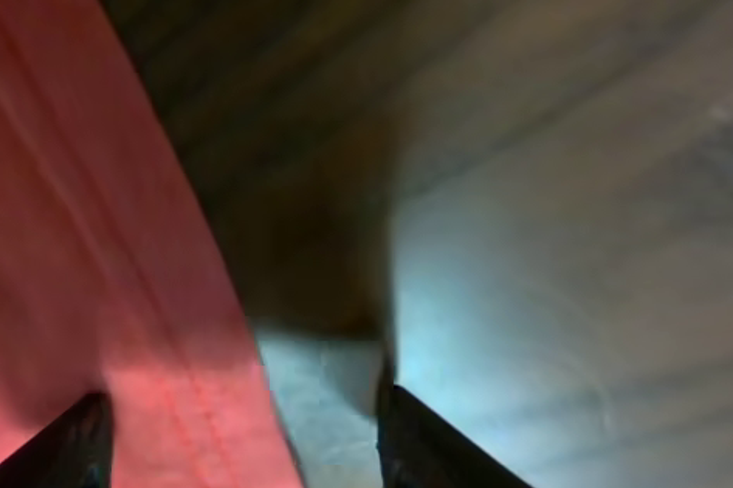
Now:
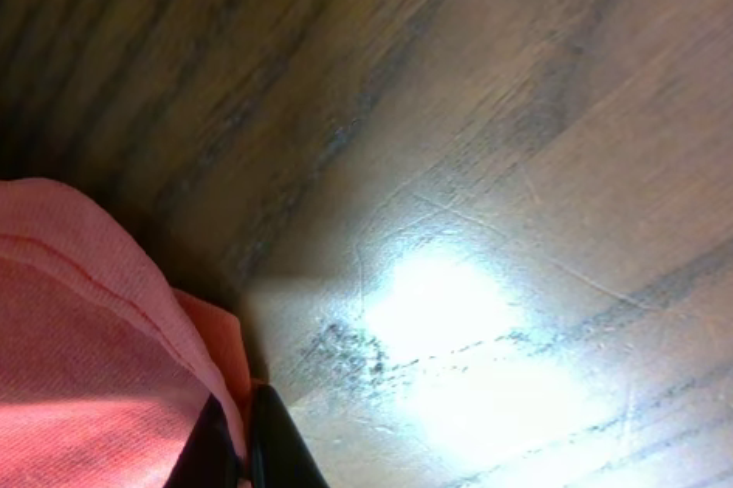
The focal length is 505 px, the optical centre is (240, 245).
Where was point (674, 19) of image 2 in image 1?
out of view
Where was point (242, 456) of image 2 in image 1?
on the gripper
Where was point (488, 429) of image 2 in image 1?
out of view
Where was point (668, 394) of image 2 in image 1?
out of view
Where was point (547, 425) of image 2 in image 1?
out of view
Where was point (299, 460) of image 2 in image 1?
on the gripper
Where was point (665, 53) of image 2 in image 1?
out of view
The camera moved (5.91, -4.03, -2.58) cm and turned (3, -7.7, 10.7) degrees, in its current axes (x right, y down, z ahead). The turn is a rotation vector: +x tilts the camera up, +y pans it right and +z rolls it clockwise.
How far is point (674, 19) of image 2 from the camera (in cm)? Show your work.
Same point in image 1: out of view, so can't triangulate
Depth ≈ 6.8 cm
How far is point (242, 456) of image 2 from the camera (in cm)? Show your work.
Same point in image 1: it moves with the camera, so can't triangulate
Depth ≈ 8.2 cm
